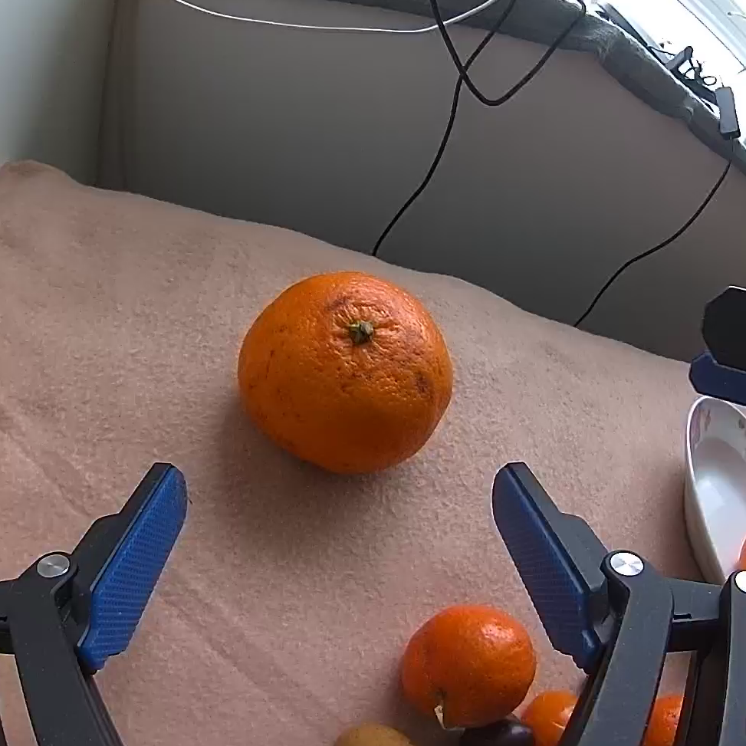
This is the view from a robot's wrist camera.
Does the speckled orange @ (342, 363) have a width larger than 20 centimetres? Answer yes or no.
no

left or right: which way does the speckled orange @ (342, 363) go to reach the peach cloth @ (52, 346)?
left

